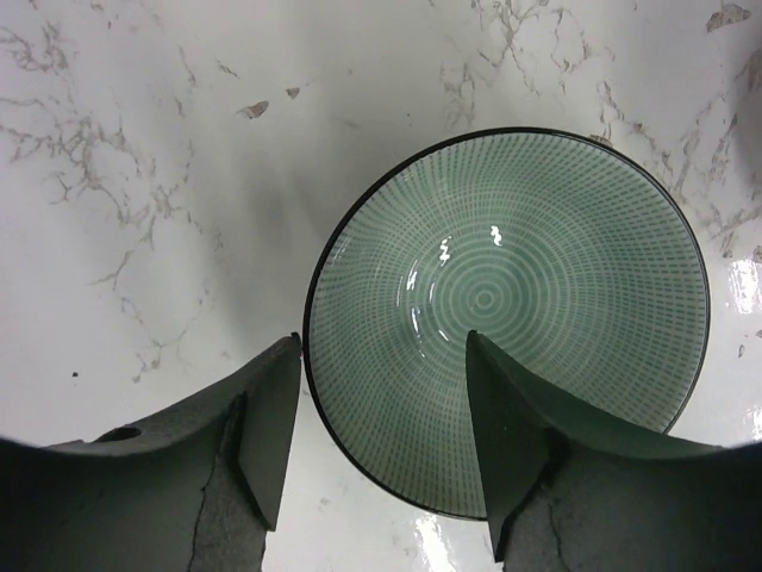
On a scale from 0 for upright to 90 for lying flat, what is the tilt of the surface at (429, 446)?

about 20°

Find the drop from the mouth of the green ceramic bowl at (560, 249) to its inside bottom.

about 4.7 centimetres

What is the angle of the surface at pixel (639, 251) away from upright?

about 22°

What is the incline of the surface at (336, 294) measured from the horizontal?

about 68°

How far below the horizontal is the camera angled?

about 78°

